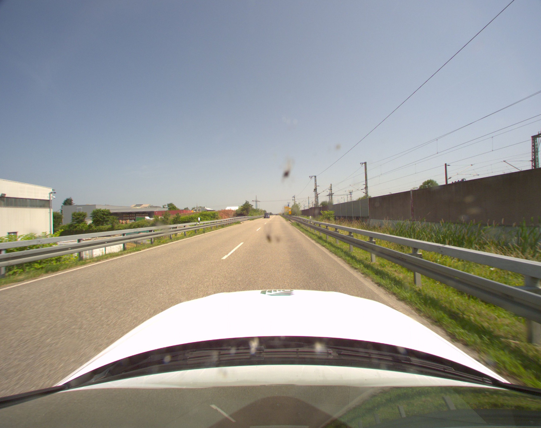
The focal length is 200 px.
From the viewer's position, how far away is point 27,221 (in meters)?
32.8

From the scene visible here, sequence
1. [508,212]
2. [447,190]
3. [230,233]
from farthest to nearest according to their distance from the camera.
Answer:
[230,233] > [447,190] > [508,212]

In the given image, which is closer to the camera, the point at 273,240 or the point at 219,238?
the point at 273,240

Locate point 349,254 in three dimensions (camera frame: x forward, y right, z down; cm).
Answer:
(725, 270, 148)

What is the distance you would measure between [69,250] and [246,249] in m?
5.87

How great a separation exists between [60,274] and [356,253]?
9110 millimetres

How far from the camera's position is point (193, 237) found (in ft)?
45.6

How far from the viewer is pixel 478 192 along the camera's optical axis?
993 cm

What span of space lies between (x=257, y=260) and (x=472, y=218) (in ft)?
37.0

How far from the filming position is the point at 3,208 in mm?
29688

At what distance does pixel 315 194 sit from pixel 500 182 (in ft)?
134

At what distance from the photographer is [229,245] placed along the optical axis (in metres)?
10.2

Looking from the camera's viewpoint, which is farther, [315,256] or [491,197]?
[491,197]

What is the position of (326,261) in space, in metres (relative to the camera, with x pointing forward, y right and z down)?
(6.45, 1.65, 1.53)

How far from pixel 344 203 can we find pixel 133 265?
1115 inches

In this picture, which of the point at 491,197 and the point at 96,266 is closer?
the point at 96,266

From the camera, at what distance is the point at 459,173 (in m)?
29.9

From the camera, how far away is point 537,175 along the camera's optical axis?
25.0 feet

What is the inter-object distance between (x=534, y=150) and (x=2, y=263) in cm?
5166

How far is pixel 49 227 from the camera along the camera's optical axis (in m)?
36.1

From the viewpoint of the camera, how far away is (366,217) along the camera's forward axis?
74.4 feet

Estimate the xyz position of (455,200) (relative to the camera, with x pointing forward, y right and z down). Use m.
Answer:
(11.22, 10.04, -0.67)

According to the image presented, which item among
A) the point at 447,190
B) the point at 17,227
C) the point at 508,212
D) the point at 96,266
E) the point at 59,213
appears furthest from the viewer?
the point at 59,213
